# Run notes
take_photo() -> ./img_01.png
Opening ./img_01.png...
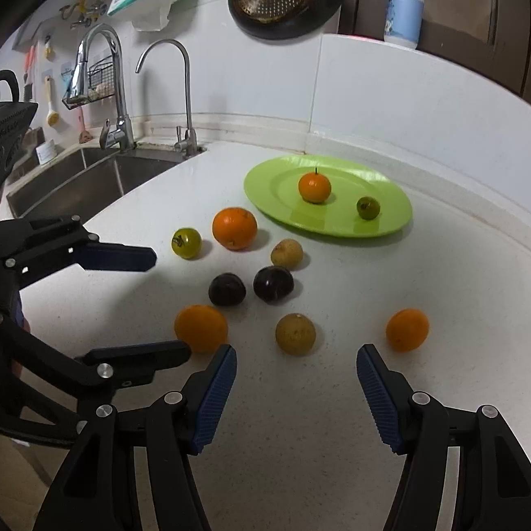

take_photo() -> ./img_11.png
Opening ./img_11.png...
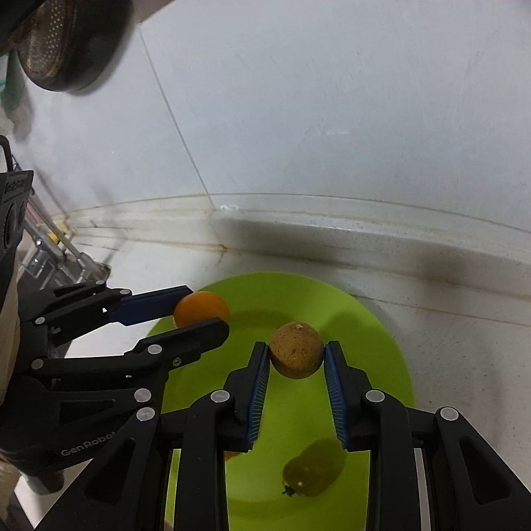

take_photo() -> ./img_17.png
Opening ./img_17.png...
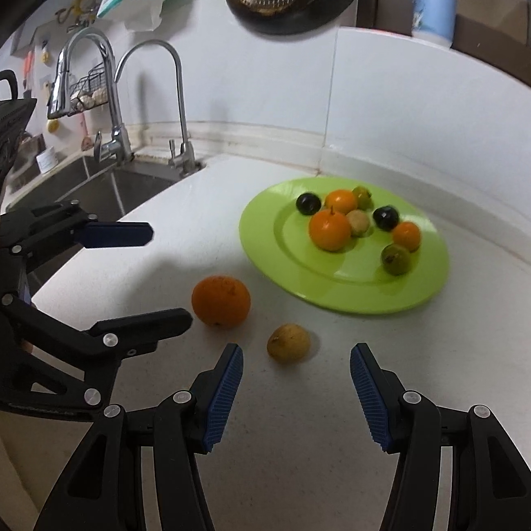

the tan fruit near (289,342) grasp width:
27 millimeters
